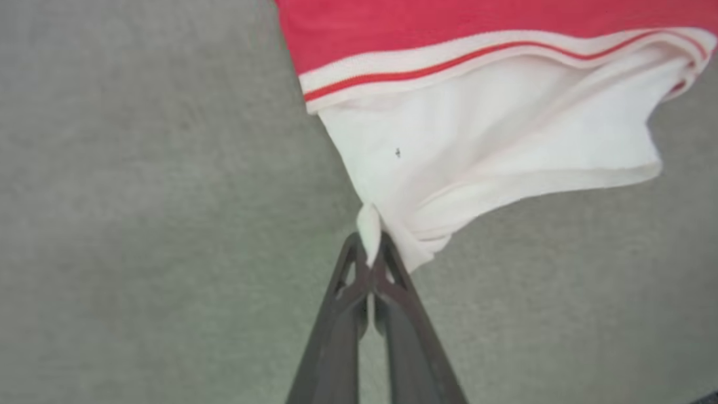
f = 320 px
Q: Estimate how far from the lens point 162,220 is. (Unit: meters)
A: 0.16 meters
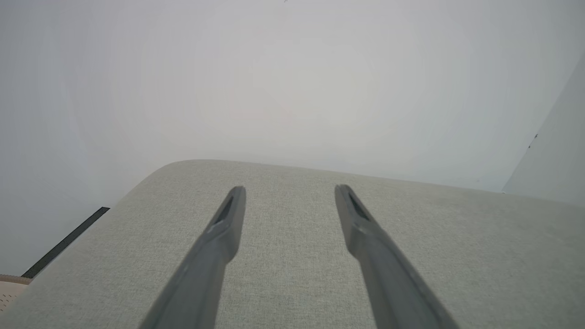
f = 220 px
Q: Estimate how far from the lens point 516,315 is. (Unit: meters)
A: 0.22 meters
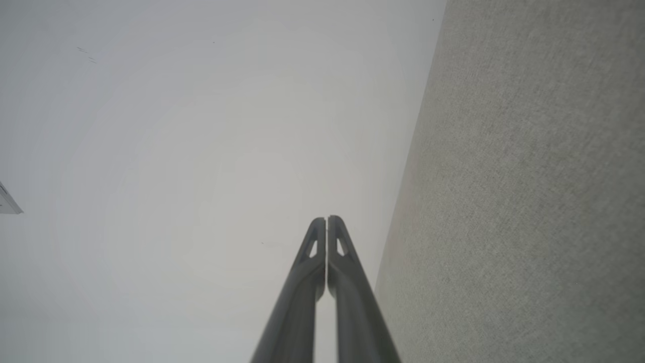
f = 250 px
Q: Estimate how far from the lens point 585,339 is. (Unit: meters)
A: 0.12 meters
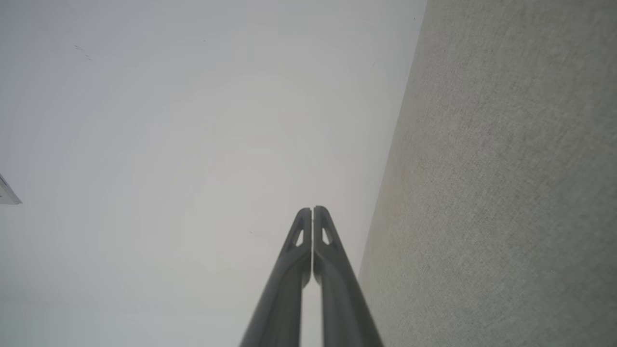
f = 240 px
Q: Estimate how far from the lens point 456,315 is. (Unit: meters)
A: 0.20 meters
